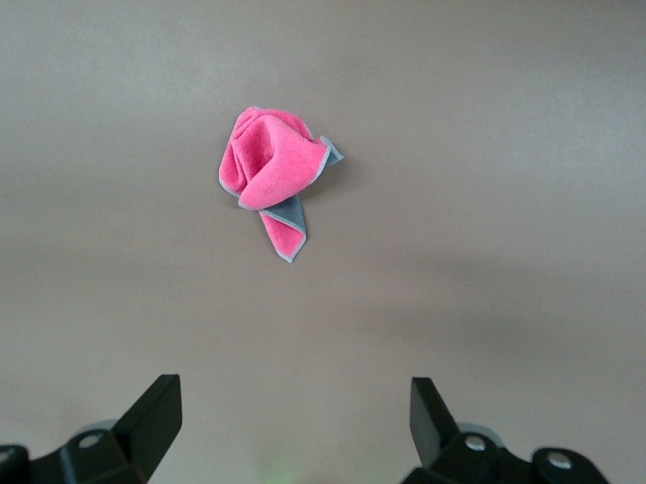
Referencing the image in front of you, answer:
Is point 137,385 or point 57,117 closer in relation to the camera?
point 57,117

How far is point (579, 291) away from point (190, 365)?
0.575 m

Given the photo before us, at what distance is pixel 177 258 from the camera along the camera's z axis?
0.549 metres

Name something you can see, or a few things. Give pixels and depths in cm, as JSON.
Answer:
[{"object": "brown table", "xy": [505, 253], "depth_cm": 53.5}]

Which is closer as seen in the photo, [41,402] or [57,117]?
[57,117]

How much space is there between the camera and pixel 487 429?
0.597 m

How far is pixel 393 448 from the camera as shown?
1.998 ft

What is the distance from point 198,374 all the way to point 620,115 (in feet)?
2.228

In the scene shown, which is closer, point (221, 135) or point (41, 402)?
point (221, 135)

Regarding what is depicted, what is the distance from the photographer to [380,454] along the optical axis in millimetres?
612

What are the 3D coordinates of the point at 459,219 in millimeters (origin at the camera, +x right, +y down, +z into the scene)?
(181, -33, 526)

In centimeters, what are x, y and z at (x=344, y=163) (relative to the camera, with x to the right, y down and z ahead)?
(2.5, -10.5, 51.4)

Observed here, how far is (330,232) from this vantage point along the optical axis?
0.535 meters

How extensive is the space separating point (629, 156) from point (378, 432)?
0.522m

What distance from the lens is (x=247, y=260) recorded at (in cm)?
54.8

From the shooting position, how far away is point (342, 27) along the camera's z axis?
0.476 meters

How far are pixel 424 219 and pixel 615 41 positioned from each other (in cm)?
31.0

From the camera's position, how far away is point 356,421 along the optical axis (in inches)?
23.64
